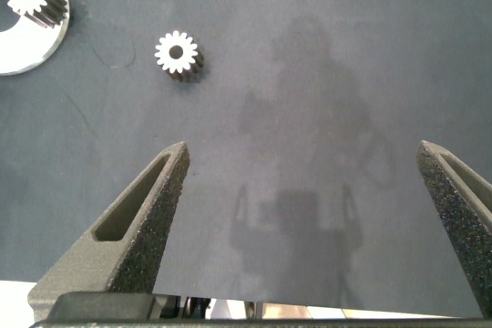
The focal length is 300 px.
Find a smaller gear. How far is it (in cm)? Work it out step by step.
Pixel: (179, 55)
Endpoints: (163, 69), (195, 42)
Apparent size = √((195 − 163)² + (69 − 42)²) = 42 px
True size ≈ 4.1 cm
Depth = focal length × true size / apparent size = 300 × 4.1 / 42 = 29.3 cm
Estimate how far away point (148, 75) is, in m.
0.314
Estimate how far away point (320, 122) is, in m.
0.307
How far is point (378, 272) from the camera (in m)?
0.296
